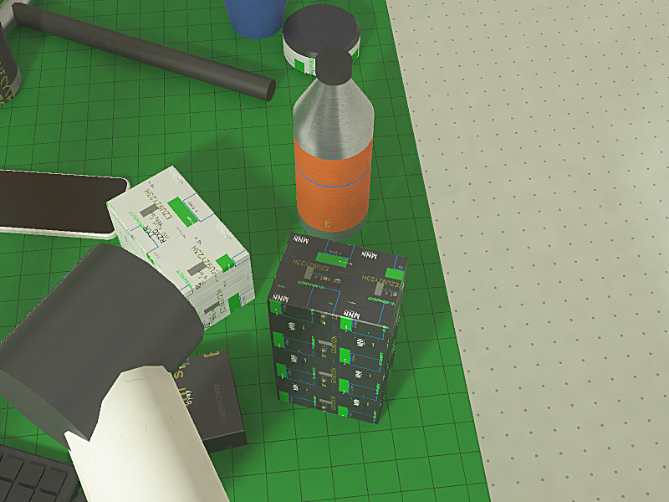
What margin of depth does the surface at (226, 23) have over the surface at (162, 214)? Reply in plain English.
With the surface at (162, 214) set to zero depth, the surface at (226, 23) sits at 24.5 cm.
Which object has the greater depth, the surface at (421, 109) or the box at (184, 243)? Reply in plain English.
Of the surface at (421, 109) and the box at (184, 243), the one farther from the camera is the surface at (421, 109).
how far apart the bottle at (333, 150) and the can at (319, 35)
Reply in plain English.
The 3D distance between the bottle at (333, 150) and the can at (319, 35) comes to 26.5 cm.
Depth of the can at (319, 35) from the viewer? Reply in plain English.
The camera sees the can at (319, 35) at a depth of 97.3 cm.
